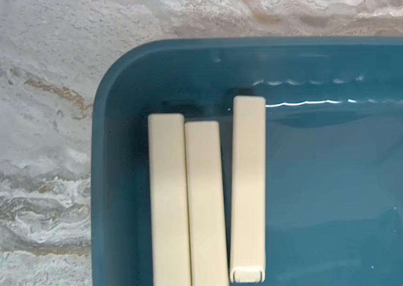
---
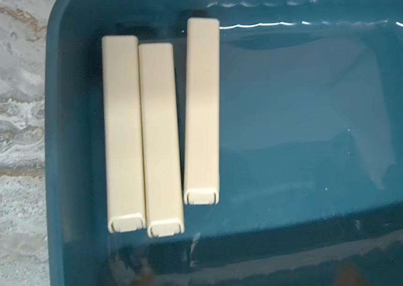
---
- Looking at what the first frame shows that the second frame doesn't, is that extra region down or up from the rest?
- Up.
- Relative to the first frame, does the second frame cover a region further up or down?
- Down.
